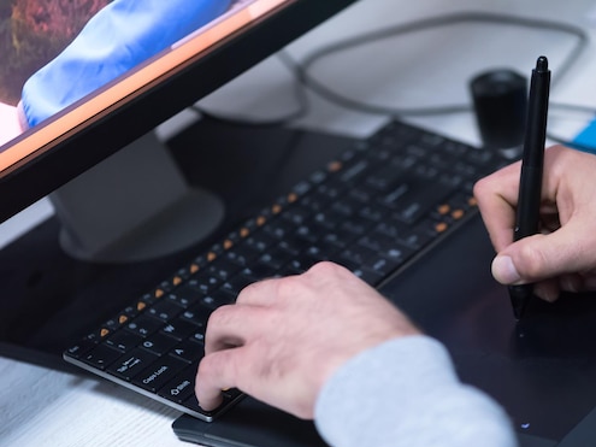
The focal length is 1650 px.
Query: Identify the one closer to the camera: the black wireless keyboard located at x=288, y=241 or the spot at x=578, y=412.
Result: That would be the spot at x=578, y=412.
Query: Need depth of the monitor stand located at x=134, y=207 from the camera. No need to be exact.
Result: I'd estimate 1121 mm.
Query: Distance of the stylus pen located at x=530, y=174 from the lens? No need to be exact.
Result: Maybe 979 mm.
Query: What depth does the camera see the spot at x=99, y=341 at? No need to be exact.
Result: Estimated at 1000 mm.
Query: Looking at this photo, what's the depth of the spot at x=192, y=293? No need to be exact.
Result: Roughly 1025 mm from the viewpoint.
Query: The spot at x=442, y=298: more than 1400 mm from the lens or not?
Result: No.
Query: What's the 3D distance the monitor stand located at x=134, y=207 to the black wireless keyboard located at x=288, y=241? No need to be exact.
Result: Straight line: 124 mm.
